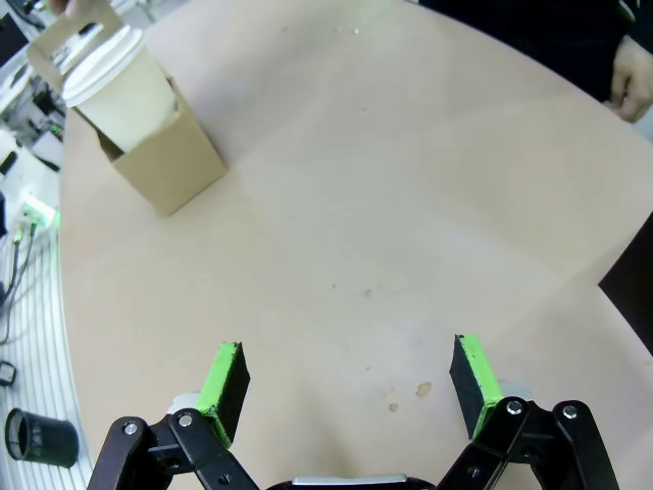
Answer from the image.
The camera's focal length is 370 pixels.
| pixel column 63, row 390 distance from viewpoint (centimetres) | 48.7 |
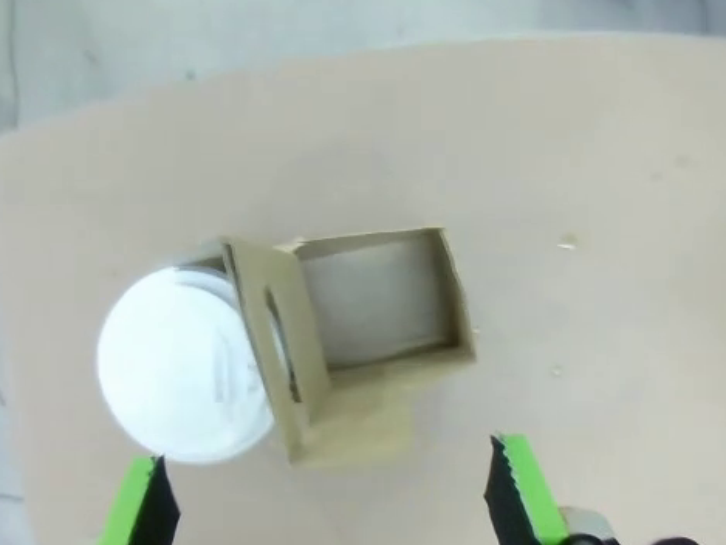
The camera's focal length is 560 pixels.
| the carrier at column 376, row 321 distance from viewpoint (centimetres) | 40.5 |
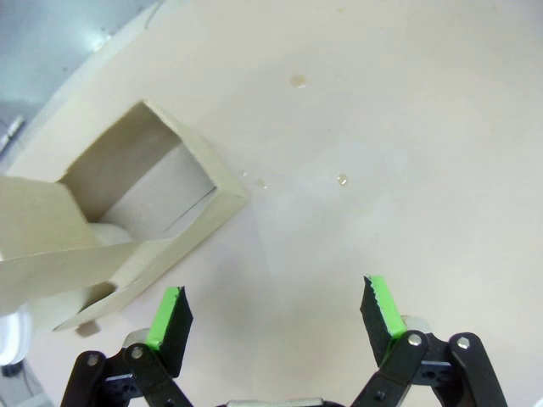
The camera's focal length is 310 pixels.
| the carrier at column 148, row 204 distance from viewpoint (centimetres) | 27.1 |
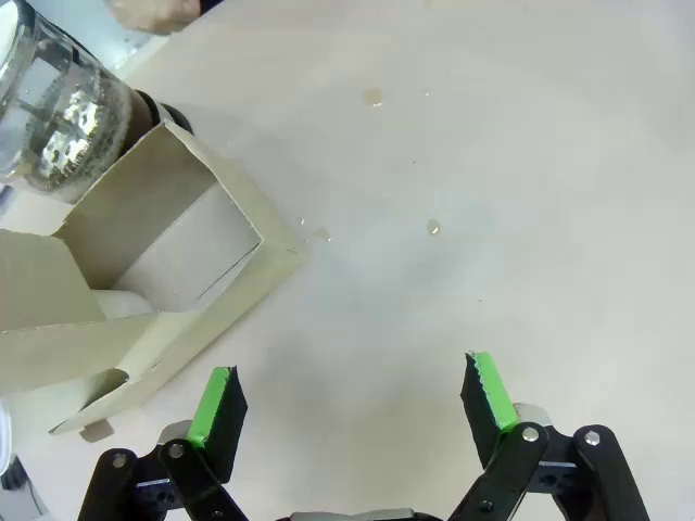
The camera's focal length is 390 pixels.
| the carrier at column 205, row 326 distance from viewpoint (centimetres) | 21.7 |
